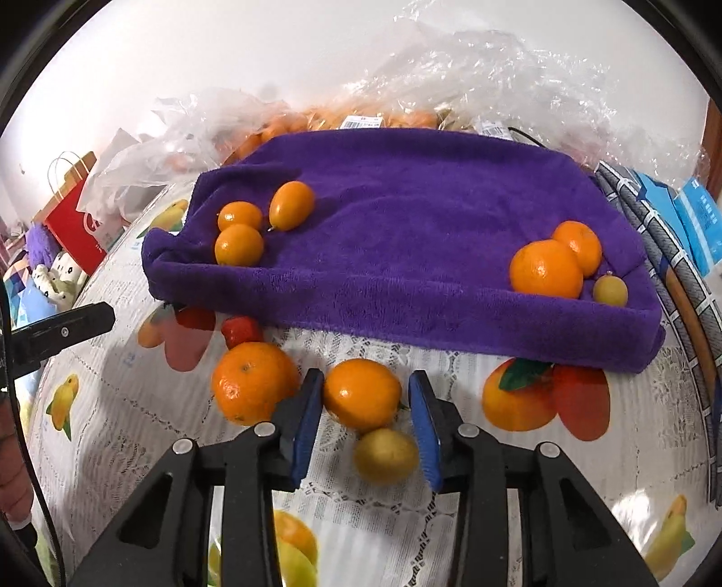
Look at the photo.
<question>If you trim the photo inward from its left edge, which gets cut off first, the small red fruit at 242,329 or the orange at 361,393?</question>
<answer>The small red fruit</answer>
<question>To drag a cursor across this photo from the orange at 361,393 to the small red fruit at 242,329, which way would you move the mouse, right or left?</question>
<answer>Left</answer>
